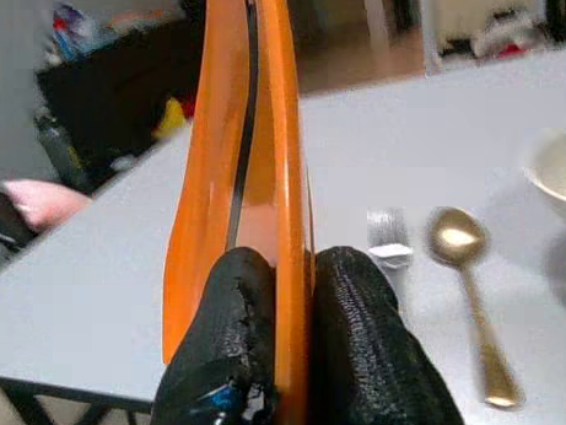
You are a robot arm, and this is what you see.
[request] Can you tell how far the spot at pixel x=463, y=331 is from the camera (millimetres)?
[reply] 324 millimetres.
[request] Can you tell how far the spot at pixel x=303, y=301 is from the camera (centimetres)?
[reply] 7.1 centimetres.
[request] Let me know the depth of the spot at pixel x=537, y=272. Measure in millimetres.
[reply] 357 millimetres.
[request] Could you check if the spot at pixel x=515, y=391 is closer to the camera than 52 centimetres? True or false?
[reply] True.
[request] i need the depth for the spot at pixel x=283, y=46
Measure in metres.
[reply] 0.083 metres.
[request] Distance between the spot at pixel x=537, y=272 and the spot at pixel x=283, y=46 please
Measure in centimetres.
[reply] 33.3 centimetres.
